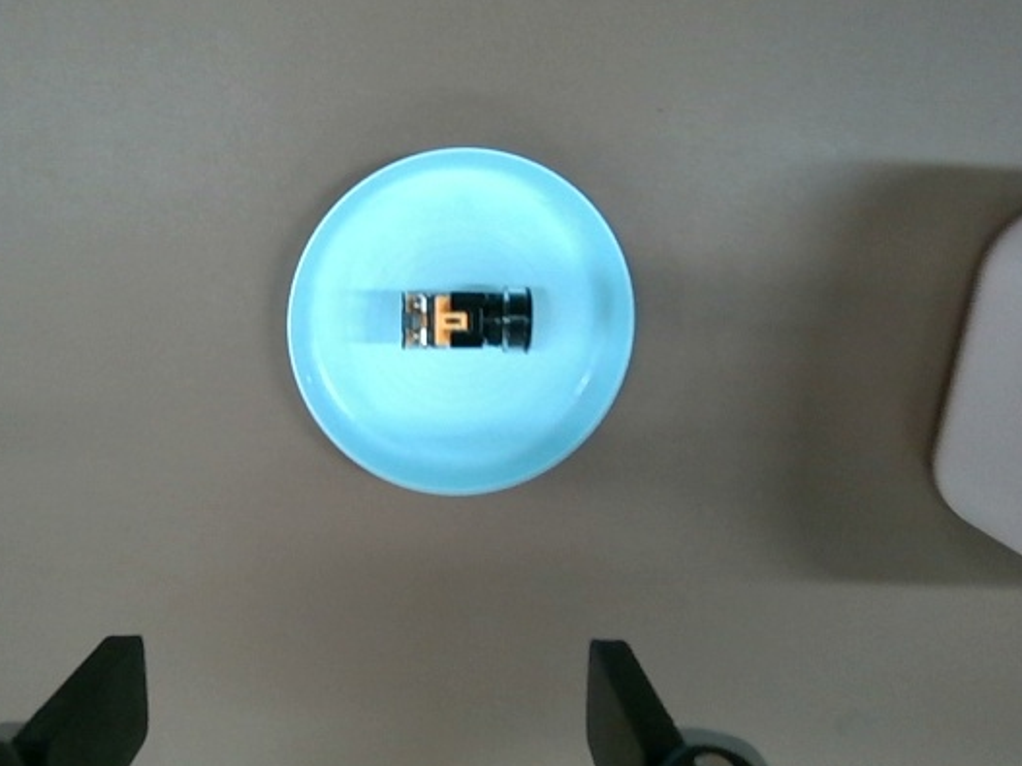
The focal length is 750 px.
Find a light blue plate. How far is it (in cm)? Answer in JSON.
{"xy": [443, 421], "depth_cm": 42.8}
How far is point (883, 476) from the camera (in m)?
0.464
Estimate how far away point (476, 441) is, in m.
0.432
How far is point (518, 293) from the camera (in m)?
0.383
